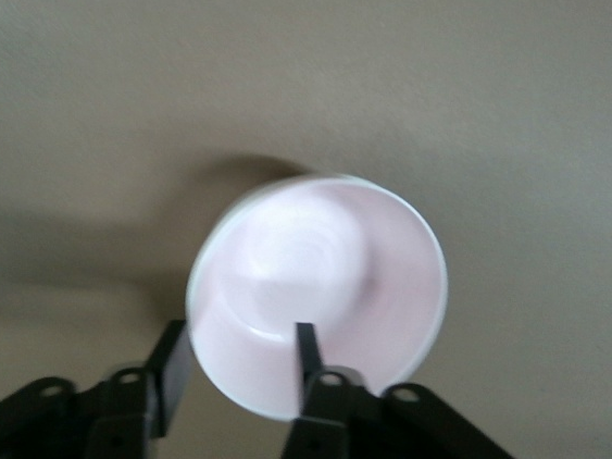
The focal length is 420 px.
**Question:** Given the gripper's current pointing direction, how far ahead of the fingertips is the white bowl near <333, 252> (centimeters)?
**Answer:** 6.1

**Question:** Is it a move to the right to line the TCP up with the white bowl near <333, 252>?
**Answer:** yes

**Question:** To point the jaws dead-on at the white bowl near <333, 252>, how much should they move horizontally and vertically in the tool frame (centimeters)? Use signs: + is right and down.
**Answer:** [4.5, -3.1]

